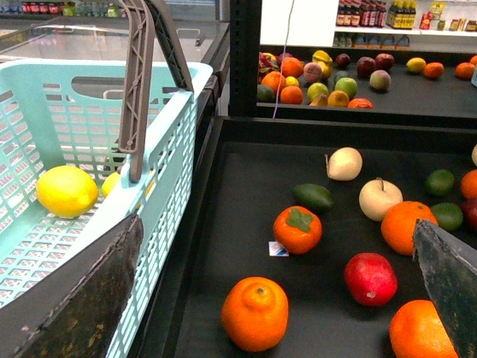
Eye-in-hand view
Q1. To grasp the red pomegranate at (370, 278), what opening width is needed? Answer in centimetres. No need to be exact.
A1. 7 centimetres

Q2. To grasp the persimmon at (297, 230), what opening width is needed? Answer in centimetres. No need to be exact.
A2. 8 centimetres

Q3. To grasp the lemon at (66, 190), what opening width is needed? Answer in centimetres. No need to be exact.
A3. 7 centimetres

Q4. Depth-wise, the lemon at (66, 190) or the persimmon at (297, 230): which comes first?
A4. the lemon

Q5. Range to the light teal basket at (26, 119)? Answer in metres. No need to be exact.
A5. 0.47 metres

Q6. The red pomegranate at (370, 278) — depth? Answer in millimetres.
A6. 507 millimetres

